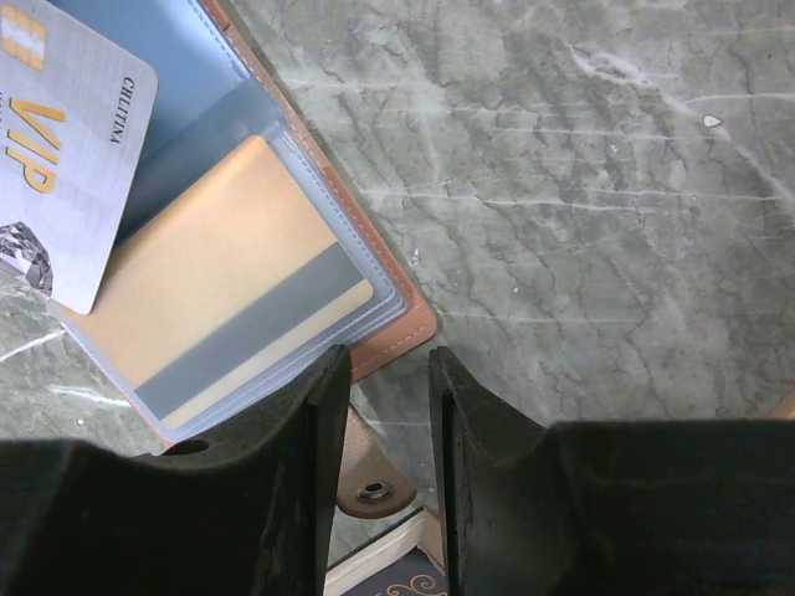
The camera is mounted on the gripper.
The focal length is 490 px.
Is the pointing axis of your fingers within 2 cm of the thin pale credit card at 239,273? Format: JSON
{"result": false}
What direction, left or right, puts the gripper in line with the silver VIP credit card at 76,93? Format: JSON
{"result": "left"}
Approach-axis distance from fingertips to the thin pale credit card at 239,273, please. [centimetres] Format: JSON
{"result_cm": 1.1}
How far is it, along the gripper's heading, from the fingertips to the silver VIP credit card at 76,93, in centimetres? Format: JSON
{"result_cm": 2.5}
